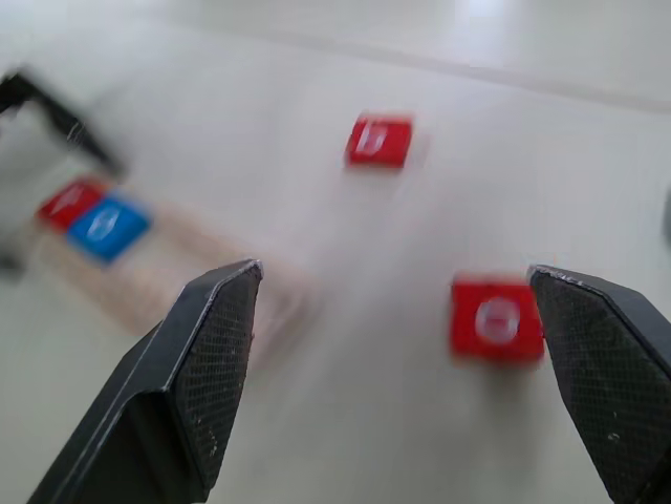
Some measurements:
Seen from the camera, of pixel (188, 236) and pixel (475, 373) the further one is pixel (188, 236).
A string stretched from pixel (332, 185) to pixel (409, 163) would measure 4.0 cm.
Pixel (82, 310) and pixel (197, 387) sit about 14.8 cm from each other.
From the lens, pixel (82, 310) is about 18.3 cm away.
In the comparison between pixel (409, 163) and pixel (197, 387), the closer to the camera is pixel (197, 387).
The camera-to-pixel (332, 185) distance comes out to 20.8 cm.
